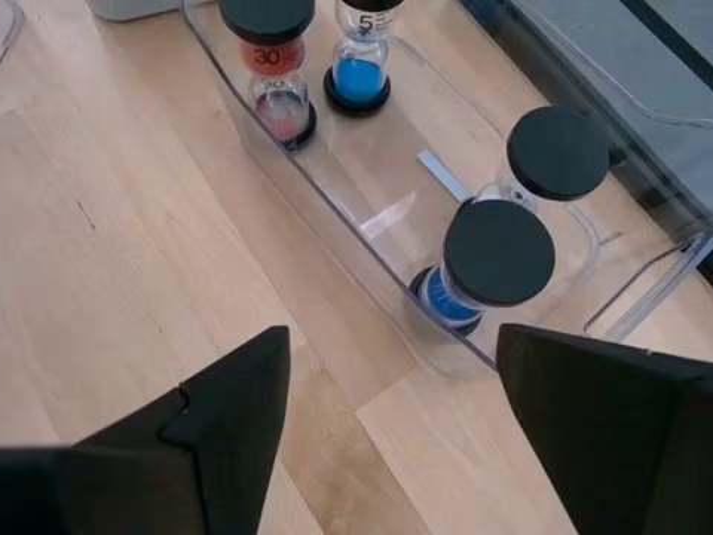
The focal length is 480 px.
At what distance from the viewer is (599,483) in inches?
2.85

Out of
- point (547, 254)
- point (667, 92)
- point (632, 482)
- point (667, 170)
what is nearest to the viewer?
point (632, 482)

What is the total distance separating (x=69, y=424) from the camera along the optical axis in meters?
0.262

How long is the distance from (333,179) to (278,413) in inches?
9.55

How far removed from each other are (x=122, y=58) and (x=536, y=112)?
0.283m

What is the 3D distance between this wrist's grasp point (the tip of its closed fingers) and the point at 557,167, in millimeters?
149

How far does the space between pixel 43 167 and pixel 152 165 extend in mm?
68

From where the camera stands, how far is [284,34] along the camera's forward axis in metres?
0.227

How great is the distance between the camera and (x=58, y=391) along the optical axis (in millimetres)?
267

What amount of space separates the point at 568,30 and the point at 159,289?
1629 millimetres

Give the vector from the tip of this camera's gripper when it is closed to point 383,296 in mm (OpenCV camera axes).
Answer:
(7, 0, 189)

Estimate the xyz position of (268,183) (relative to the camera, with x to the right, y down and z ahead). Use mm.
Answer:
(-58, -55, 316)

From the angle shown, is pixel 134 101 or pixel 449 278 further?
pixel 134 101

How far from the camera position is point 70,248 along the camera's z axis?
0.958ft

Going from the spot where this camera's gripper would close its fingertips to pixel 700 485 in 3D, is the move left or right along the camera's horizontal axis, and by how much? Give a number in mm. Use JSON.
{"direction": "right", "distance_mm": 28}

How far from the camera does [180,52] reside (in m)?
0.342

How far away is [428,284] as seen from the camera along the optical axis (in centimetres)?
27.4

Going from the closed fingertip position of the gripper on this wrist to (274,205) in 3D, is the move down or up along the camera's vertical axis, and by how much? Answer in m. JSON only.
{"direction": "up", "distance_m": 0.058}

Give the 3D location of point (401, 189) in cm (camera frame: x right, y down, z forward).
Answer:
(3.0, -5.2, 32.2)

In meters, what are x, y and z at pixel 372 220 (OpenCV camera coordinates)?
(0.010, -0.030, 0.313)

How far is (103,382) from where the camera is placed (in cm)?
27.0

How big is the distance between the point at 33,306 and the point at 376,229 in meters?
0.209

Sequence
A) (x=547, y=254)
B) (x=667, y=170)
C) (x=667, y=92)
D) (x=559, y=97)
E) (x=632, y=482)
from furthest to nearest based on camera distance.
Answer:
(x=667, y=92) > (x=559, y=97) > (x=667, y=170) > (x=547, y=254) > (x=632, y=482)

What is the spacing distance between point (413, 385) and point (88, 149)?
0.257 metres

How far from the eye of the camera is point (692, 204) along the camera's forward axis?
314 mm

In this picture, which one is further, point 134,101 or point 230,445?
point 134,101

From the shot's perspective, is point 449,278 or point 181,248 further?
point 181,248
